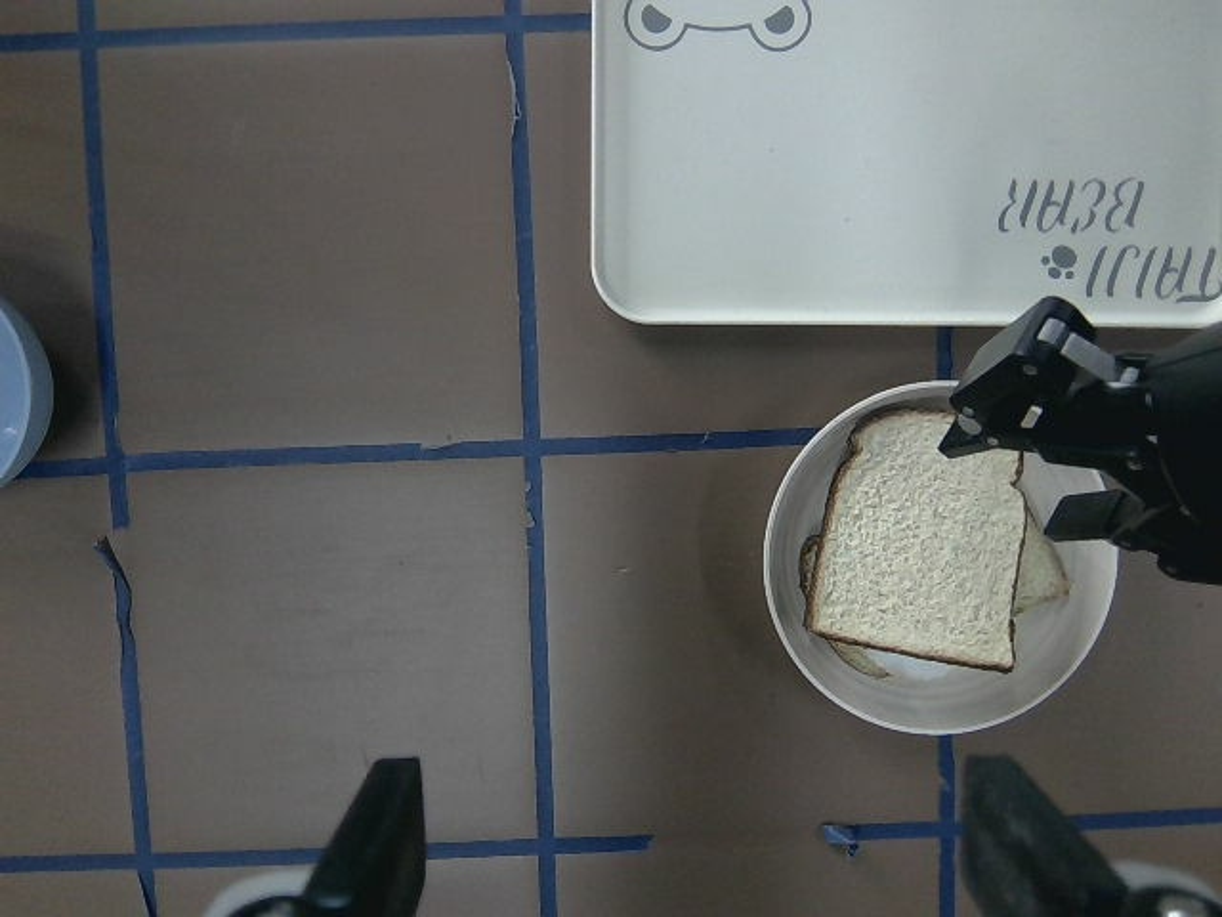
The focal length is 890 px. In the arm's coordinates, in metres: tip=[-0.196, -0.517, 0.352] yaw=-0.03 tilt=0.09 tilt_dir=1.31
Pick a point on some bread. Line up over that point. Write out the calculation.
Bread: at (919, 549)
Going straight down, the gripper lands at: (630, 547)
Error right in the picture ≈ 0.155 m
Error up in the picture ≈ 0.001 m
Picture right, in the arm's axes = (cos(yaw), sin(yaw)) = (cos(-0.03), sin(-0.03)) = (1.000, -0.030)
Picture up, in the arm's axes = (-sin(yaw), cos(yaw)) = (0.030, 1.000)
Move = error right × picture right + error up × picture up = 0.155 × (1.000, -0.030) + 0.001 × (0.030, 1.000) = (0.155, -0.004) m
Target = tip + move = (-0.196, -0.517) + (0.155, -0.004) = (-0.041, -0.521) m
Length of the move = √(0.155² + (-0.004)²) = 0.155 m
Lined up before moving (within 0.02 m)? 0.155 ≥ 0.02, so no
